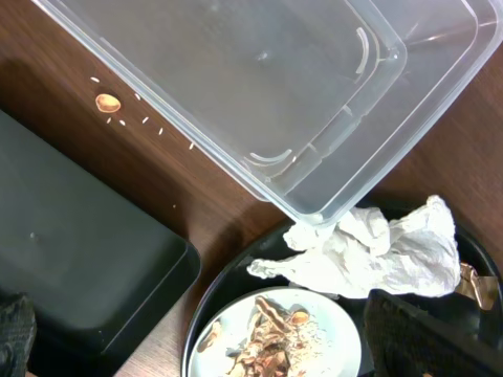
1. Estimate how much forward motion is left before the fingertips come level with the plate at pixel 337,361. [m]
0.18 m
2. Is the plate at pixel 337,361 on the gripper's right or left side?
Right
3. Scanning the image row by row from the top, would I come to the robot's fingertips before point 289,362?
Yes
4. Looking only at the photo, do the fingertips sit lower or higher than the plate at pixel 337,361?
Higher
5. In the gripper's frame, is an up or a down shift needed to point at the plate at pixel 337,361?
Down
